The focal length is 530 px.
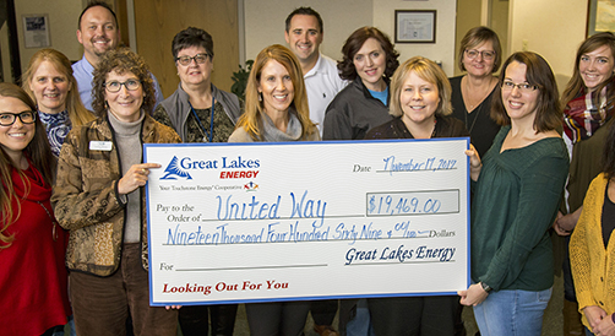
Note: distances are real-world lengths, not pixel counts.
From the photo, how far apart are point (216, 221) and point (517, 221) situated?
1.04m

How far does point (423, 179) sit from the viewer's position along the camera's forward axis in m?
1.93

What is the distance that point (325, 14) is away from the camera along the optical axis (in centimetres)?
521

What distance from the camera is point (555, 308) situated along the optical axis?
344 centimetres

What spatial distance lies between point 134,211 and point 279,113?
690 millimetres

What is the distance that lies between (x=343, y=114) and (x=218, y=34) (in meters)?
3.35

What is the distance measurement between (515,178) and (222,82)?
4.31m

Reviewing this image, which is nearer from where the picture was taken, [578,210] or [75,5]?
[578,210]

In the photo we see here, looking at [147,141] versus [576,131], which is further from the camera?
[576,131]

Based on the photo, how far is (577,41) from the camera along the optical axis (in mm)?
5794

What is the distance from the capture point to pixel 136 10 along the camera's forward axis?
5.61 metres

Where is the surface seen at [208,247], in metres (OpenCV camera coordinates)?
(-0.36, 0.29, 1.94)

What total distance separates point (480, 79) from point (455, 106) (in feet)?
0.65

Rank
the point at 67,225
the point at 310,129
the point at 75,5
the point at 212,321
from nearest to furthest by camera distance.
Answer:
the point at 67,225 < the point at 310,129 < the point at 212,321 < the point at 75,5

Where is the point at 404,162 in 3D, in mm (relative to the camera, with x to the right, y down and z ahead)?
(354, -20, 1918)

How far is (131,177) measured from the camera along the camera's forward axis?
1839 millimetres

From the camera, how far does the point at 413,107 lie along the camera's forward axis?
1972mm

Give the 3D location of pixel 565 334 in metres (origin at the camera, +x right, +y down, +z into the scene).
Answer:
(1.24, 0.80, 2.52)

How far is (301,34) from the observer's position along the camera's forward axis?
3.16 m

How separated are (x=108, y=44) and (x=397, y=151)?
6.44 ft

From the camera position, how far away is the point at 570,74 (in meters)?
5.90

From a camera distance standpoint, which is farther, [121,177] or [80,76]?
[80,76]

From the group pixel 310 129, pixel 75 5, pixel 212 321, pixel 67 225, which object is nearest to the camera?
pixel 67 225
